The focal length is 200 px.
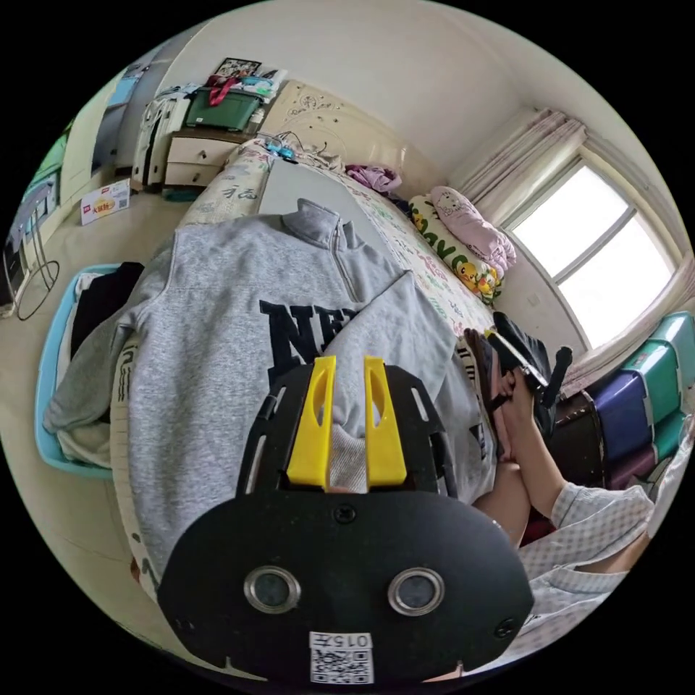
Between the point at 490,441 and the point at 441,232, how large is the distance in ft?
5.160

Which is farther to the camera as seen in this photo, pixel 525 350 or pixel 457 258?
pixel 457 258

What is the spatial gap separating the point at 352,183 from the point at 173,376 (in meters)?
1.839

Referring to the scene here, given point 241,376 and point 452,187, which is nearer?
point 241,376

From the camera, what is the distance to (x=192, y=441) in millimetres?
153

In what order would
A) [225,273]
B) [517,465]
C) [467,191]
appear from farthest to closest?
[467,191]
[517,465]
[225,273]

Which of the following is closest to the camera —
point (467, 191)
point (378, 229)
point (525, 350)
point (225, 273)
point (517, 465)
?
point (225, 273)

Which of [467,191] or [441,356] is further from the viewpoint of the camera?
[467,191]

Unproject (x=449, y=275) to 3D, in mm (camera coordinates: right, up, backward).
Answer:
(642, 504, -1165)

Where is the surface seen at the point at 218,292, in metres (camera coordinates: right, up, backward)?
(-0.198, 0.091, -0.260)

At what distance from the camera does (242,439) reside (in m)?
0.186

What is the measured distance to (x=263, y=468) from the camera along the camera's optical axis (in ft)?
0.202

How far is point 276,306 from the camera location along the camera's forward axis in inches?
11.76

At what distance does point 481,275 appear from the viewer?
1.241 m

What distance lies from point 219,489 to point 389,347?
0.335 meters

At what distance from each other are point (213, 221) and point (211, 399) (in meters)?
0.451

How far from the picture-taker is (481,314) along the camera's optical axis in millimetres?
1111

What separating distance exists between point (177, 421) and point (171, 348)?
0.328 feet

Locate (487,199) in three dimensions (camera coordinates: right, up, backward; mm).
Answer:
(1452, 1632, -1473)

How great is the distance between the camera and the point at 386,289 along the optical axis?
501mm

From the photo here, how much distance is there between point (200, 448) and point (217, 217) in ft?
1.707

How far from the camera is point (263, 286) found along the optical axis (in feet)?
1.000

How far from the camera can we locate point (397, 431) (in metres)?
0.076
